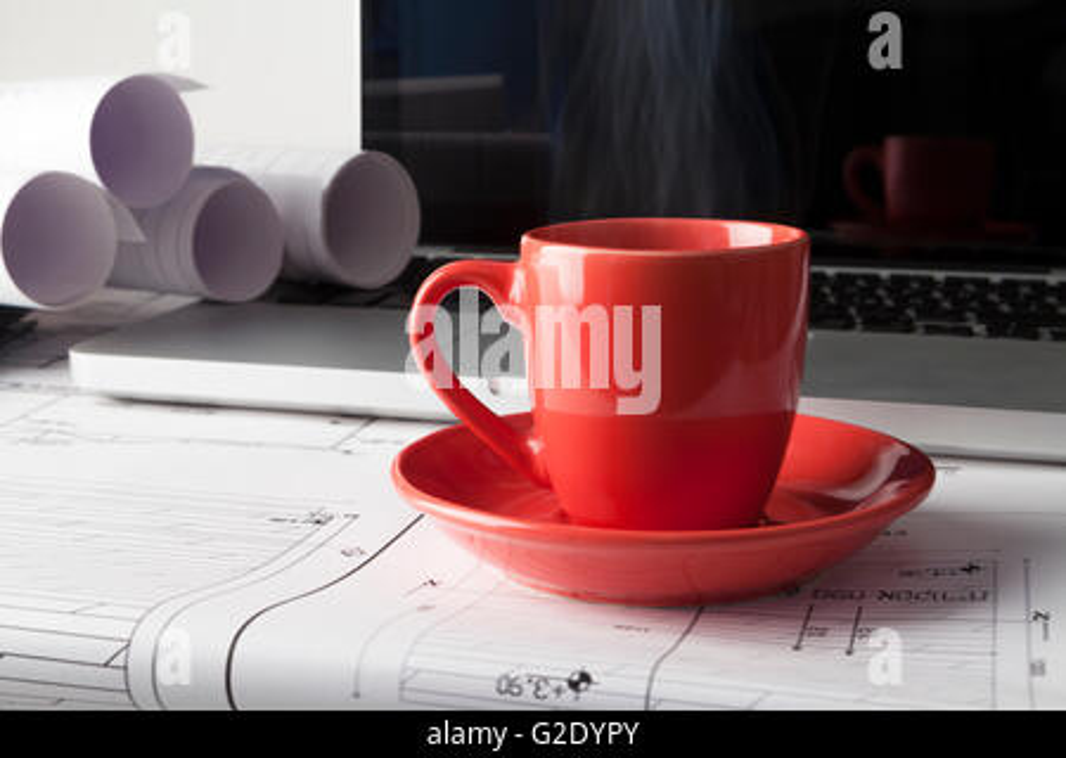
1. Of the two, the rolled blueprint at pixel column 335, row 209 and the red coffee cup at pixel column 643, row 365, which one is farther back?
The rolled blueprint
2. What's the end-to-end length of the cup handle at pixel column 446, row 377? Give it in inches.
2 in
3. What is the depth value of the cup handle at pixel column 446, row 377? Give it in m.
0.45 m
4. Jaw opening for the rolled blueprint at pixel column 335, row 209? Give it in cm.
5 cm
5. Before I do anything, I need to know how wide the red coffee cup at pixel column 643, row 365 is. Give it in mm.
68 mm
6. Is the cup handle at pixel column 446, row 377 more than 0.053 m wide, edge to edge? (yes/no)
No
